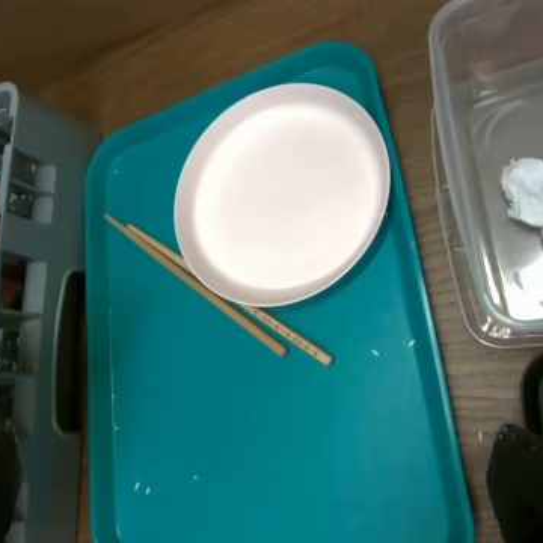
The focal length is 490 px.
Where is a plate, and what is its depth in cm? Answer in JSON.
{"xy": [284, 178], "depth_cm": 40.9}
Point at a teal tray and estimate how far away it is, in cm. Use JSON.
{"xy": [261, 447], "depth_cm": 37.2}
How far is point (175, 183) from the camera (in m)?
0.47
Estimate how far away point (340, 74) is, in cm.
40.9
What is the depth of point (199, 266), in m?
0.41
